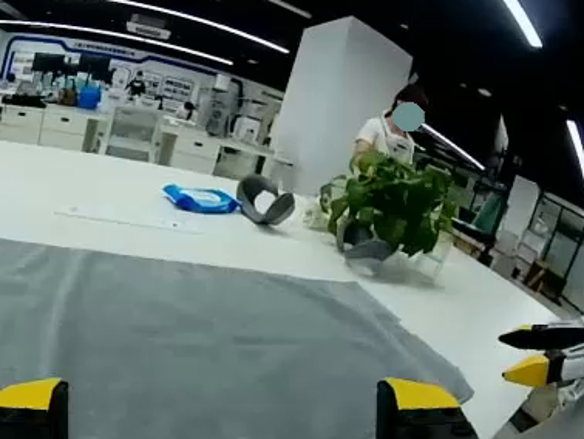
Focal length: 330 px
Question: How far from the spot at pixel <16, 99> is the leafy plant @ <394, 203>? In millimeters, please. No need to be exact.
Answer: 3039 millimetres.

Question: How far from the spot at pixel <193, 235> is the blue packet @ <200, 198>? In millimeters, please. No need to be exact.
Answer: 198 millimetres.

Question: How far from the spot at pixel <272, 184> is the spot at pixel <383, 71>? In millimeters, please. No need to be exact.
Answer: 3405 millimetres.

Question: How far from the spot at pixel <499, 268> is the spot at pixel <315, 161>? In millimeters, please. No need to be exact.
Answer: 2346 millimetres.

